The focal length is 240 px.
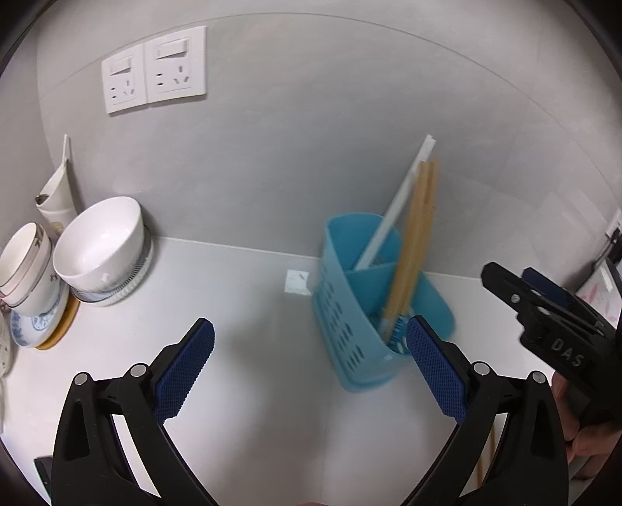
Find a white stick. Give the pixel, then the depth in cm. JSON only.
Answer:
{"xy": [397, 206], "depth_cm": 24.5}

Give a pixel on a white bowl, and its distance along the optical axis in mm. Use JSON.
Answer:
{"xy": [103, 245], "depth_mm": 317}

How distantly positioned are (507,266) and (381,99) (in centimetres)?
40.1

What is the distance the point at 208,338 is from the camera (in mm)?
101

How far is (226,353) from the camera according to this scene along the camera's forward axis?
26.4cm

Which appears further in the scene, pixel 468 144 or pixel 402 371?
pixel 402 371

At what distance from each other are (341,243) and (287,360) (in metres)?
0.154

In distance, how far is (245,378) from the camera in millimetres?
246

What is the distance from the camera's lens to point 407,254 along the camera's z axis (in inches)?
8.43

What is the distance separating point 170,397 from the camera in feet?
0.205

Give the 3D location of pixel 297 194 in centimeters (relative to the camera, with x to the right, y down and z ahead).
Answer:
(-1.5, -7.9, 30.2)

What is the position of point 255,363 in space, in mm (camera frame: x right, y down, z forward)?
(-64, 128, 261)

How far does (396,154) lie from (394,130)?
0.096ft

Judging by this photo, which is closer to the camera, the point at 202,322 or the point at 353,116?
the point at 202,322

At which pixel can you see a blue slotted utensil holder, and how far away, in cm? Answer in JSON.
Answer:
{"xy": [350, 311], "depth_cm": 19.7}

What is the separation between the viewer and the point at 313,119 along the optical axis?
0.752 ft

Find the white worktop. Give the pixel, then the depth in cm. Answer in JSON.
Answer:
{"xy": [241, 389], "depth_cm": 23.6}

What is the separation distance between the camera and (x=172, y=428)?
0.611ft

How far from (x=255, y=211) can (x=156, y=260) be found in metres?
0.194

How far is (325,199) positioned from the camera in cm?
30.4

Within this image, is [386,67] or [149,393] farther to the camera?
[386,67]
